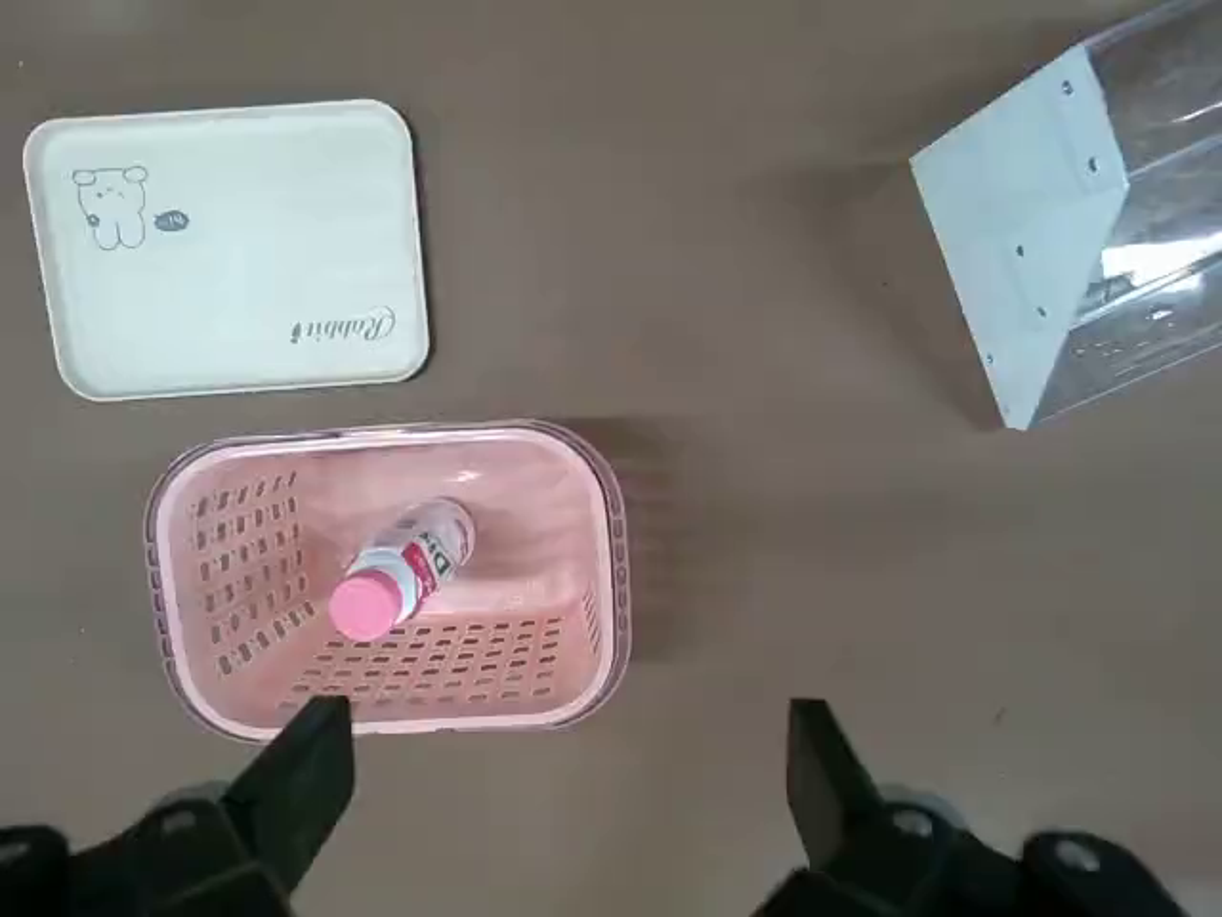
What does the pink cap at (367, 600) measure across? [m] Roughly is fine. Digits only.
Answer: 0.04
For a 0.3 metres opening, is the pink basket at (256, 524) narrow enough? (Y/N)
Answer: Y
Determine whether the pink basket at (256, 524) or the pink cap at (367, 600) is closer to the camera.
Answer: pink cap
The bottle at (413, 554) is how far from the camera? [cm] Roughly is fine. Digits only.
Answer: 48
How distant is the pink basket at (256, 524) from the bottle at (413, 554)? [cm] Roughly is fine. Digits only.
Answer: 16
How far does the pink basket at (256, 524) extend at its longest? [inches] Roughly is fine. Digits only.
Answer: 12
